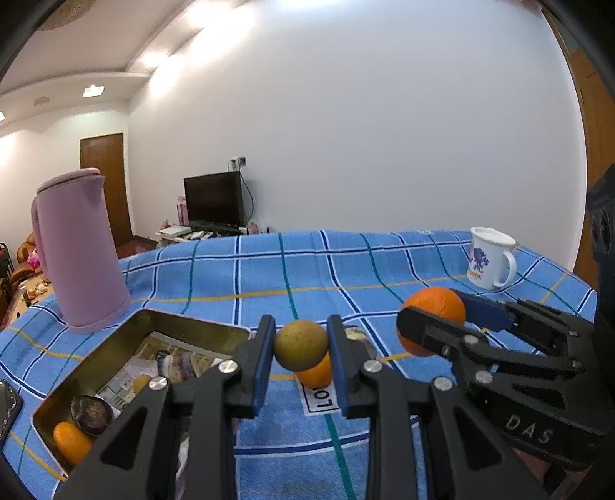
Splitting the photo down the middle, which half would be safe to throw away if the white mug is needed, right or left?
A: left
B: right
A
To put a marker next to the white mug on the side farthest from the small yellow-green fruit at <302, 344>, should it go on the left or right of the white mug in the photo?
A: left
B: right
B
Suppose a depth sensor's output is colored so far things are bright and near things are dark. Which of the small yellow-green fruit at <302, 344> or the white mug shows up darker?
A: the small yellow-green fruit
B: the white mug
A
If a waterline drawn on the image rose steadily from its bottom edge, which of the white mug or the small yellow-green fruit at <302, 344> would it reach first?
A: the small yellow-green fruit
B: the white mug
A
